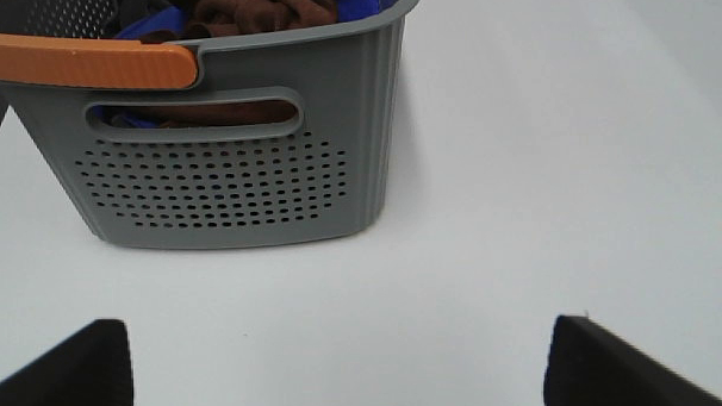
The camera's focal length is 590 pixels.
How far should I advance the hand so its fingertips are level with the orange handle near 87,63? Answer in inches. 8.1
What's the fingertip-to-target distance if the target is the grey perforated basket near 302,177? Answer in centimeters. 27.0
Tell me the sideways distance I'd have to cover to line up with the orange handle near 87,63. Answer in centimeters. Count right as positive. -12.3
